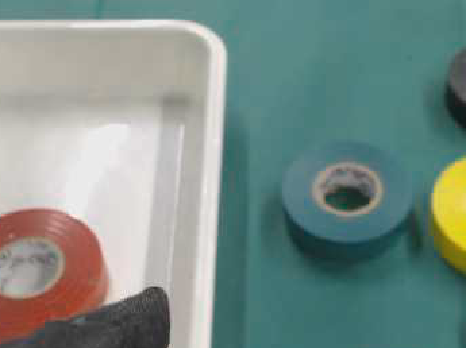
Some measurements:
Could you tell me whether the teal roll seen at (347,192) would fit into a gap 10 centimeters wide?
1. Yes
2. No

1

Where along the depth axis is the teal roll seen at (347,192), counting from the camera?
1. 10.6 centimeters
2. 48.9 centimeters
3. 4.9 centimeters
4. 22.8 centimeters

2

